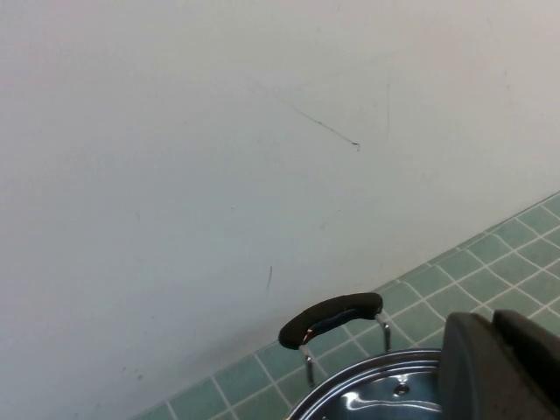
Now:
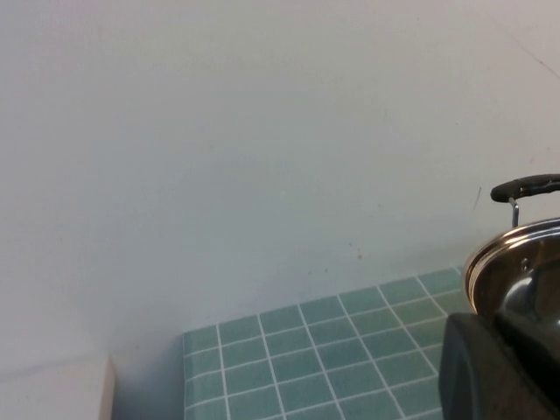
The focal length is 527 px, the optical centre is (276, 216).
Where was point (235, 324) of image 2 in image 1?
out of view
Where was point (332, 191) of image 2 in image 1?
[84, 318]
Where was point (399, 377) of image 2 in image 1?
out of view
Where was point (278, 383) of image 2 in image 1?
out of view
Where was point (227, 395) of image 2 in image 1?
out of view
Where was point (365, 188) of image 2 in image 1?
[130, 304]
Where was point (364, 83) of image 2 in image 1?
[101, 190]
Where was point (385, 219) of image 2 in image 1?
[163, 329]
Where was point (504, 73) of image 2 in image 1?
[279, 151]
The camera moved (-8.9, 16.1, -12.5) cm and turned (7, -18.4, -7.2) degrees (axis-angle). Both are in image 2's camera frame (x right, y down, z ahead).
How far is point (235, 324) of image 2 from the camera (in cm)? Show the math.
Same point in image 1: out of view, so can't triangulate
Depth ≈ 64.8 cm
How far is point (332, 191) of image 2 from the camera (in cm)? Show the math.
Same point in image 1: (84, 318)
Lens distortion: small
Without the rotation = (84, 318) rotated by (-7, 18.4, 7.2) degrees = (244, 364)
Disparity in y = 364 − 191 = 173 px
Pixels from centre = 364 − 216 = 148 px
Depth = (focal length × move down − pixels from centre × move ahead) ÷ disparity = (527 × 16.1 − 148 × (-12.5)) ÷ 173 = (8484.7 − (-1850)) ÷ 173 = 10334.7 ÷ 173 = 59.7 cm
